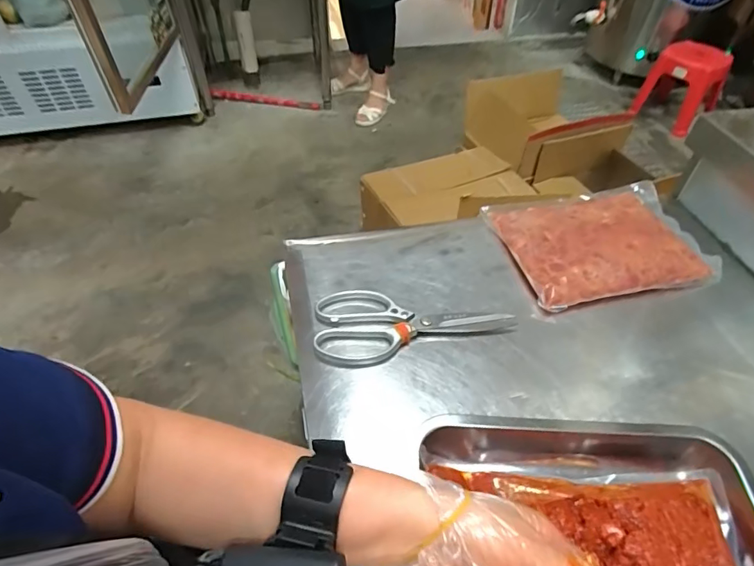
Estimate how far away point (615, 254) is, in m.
0.621
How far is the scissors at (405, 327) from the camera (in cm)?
53.7
